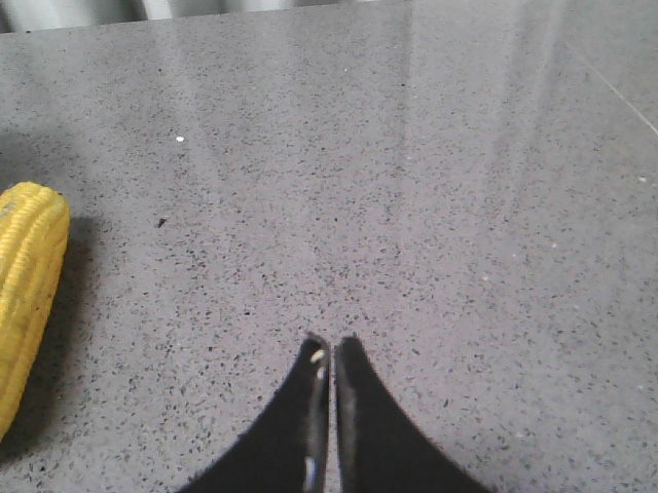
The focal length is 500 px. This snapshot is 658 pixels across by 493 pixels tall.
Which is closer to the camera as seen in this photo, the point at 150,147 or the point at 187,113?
the point at 150,147

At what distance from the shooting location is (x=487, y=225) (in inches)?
12.17

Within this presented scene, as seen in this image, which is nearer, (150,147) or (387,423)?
(387,423)

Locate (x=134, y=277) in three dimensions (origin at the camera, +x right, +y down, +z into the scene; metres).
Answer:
(-0.114, 0.024, 0.290)

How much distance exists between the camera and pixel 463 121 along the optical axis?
39.6cm

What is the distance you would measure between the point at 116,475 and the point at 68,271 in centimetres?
13.3

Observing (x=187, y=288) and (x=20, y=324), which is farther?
(x=187, y=288)

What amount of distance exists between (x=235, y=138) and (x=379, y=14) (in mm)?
269

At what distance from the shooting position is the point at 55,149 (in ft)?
1.279

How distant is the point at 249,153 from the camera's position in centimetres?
37.5

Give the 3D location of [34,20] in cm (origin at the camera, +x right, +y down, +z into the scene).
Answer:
(-32.9, -23.8, 55.9)

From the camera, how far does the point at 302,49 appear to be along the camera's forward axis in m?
0.502

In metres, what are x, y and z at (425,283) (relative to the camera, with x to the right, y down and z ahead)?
(0.051, 0.027, 0.278)

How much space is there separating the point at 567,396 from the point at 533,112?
0.249m

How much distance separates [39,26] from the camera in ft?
1.852

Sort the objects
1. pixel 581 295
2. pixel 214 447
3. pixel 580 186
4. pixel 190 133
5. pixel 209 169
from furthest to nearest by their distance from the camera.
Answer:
pixel 190 133
pixel 209 169
pixel 580 186
pixel 581 295
pixel 214 447

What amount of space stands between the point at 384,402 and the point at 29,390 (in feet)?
0.731

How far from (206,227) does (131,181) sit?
80 millimetres

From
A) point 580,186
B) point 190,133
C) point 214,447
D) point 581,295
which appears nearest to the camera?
point 214,447

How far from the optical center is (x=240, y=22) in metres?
0.559

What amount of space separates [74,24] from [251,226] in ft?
1.370

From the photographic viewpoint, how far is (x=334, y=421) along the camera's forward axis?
198mm

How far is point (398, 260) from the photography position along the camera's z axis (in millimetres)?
292
